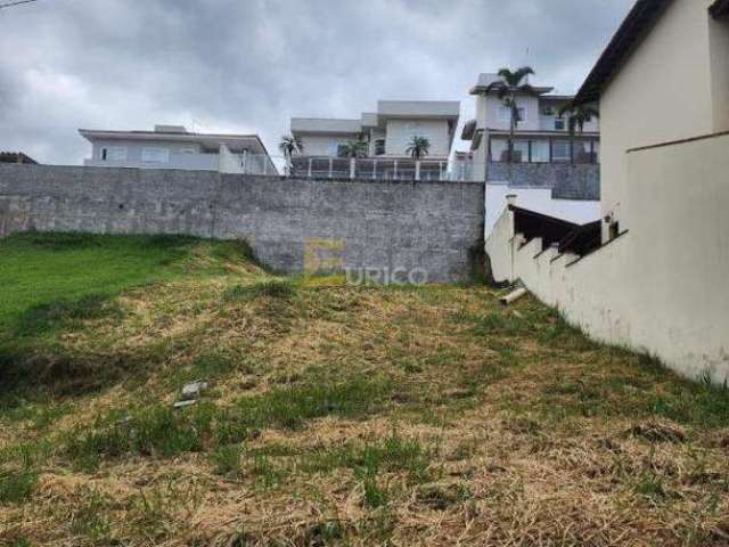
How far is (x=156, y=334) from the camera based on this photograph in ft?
33.7

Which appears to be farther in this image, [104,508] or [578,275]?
[578,275]

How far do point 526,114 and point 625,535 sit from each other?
3951 centimetres

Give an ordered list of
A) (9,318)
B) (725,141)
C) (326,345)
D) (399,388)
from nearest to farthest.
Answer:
(725,141)
(399,388)
(326,345)
(9,318)

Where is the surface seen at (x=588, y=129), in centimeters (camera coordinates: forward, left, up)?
(3891, -1396, 899)

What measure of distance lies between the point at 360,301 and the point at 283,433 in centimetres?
690

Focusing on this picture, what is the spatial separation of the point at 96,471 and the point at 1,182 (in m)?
21.5

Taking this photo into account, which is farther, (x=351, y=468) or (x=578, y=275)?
(x=578, y=275)

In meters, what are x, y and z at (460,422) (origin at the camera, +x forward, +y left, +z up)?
(5.41, -0.84, -1.29)

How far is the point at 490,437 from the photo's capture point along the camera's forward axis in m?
4.75

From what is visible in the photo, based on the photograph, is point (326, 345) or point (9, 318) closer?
point (326, 345)

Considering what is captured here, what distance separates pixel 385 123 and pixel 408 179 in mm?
21784

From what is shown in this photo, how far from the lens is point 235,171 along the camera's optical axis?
75.0 ft

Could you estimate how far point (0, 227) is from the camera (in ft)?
72.6

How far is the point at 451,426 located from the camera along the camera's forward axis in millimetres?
5262

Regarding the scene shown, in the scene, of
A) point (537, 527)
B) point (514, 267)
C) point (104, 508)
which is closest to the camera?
point (537, 527)

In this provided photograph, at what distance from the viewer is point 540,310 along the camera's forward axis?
466 inches

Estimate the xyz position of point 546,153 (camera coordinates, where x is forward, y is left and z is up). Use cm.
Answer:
(3544, -1032, 683)

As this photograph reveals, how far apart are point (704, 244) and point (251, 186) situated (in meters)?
17.8

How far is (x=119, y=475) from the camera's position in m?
4.40

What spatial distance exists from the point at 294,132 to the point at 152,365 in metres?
36.8

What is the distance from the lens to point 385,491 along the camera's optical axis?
347 cm

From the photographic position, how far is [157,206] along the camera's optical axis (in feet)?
72.6
